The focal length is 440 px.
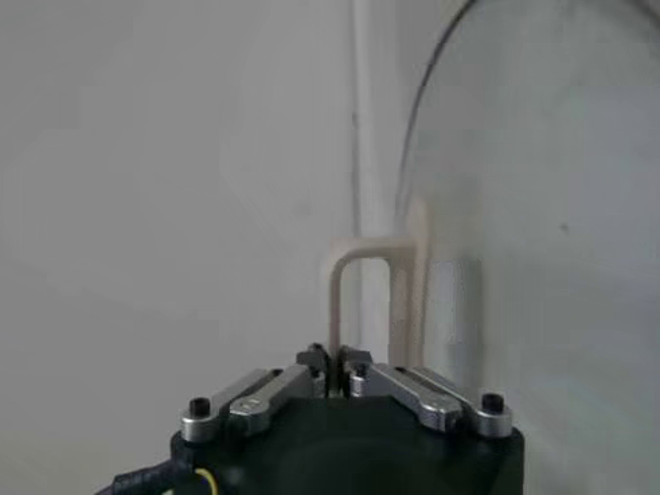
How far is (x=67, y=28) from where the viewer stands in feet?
1.603

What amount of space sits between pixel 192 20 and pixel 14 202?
0.303 metres

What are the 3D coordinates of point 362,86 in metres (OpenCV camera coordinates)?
(0.035, -0.177, 0.489)

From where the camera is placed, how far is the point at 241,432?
0.149m

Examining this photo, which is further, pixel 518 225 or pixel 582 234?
pixel 518 225

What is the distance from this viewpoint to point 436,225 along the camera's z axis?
10.91 inches

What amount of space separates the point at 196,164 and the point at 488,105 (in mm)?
403

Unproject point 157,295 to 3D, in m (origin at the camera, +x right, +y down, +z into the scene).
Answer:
(-0.217, 0.060, 0.546)

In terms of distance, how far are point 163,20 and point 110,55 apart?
7.3 centimetres

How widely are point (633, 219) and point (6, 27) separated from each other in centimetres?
62.2

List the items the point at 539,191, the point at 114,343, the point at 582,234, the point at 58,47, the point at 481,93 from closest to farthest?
the point at 582,234, the point at 539,191, the point at 481,93, the point at 58,47, the point at 114,343

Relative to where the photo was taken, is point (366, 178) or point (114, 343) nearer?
point (366, 178)

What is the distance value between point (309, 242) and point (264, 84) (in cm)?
19.9

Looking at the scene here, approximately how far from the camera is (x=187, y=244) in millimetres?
541

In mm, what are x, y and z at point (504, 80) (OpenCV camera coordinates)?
(73, -69, 187)

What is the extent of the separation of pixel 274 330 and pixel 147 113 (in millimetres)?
308

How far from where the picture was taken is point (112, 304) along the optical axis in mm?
541

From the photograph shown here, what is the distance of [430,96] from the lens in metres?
0.276

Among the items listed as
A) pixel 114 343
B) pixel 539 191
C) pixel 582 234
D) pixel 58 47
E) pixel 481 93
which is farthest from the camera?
pixel 114 343

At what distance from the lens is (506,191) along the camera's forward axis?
191 millimetres

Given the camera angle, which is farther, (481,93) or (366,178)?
(366,178)

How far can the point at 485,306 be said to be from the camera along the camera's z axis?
0.215 m

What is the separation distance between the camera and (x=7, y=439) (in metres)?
0.549
